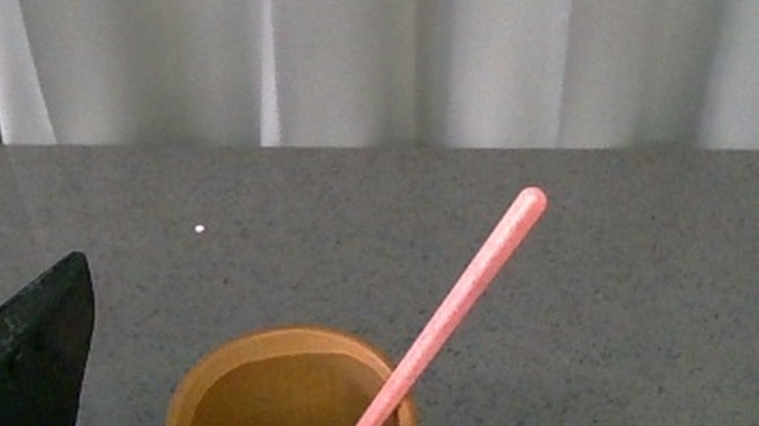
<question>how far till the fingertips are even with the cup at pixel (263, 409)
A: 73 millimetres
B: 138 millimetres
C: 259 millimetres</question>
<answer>B</answer>
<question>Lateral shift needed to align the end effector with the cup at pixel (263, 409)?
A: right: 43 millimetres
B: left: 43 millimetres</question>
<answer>B</answer>
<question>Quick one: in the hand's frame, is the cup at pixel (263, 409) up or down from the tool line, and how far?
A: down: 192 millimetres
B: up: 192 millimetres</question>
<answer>A</answer>
